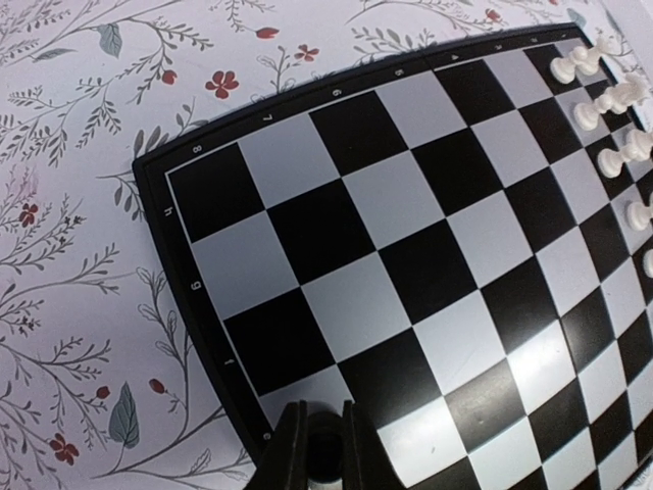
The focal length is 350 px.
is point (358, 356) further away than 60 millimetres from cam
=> yes
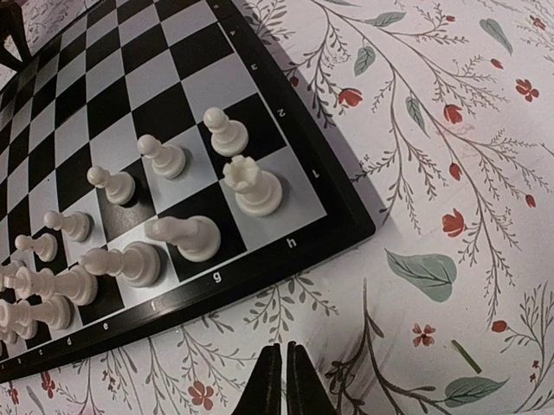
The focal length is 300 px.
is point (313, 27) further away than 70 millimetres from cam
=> yes
